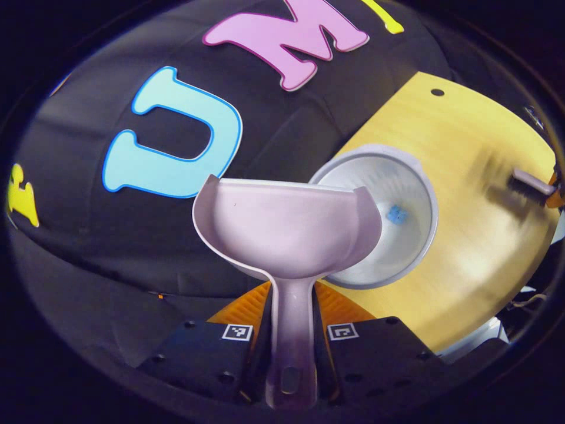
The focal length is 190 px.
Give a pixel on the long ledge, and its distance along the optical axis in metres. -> No long ledge in this image
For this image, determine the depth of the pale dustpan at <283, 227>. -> 0.179 meters
